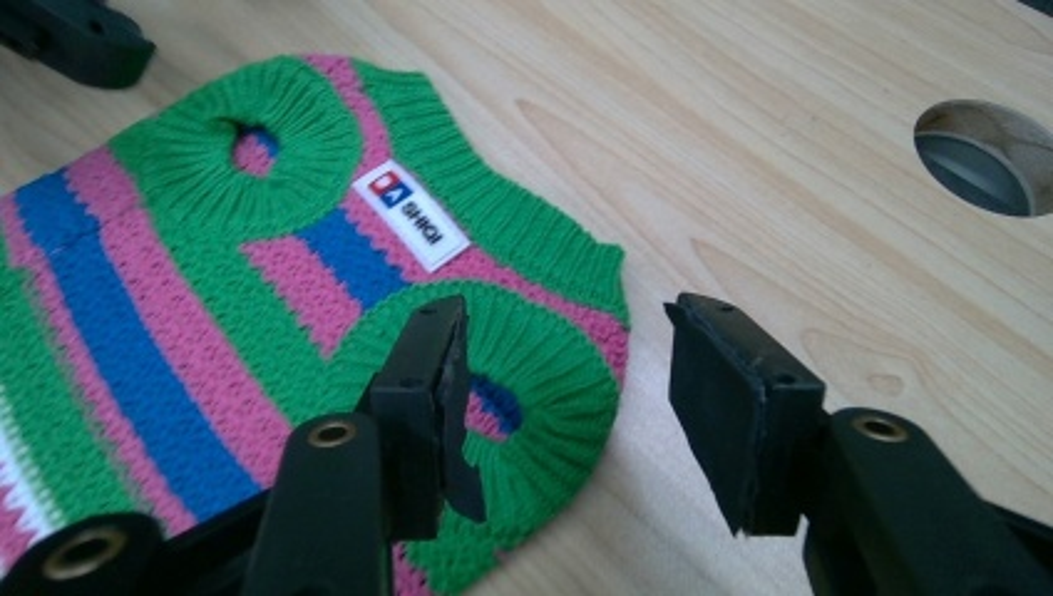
From this photo, how wide is the white label, in millimetres? Edge to edge, the white label spans 14 millimetres.
Estimate depth: the green ribbed armhole at pixel (535, 242). Answer in millimetres. The picture puts the green ribbed armhole at pixel (535, 242) at a depth of 150 millimetres.
In this picture, how far from the camera is the white label, in millimetres? The estimated depth of the white label from the camera is 152 millimetres.
the depth at the garment, in millimetres? Relative to the camera, the garment sits at a depth of 143 millimetres.
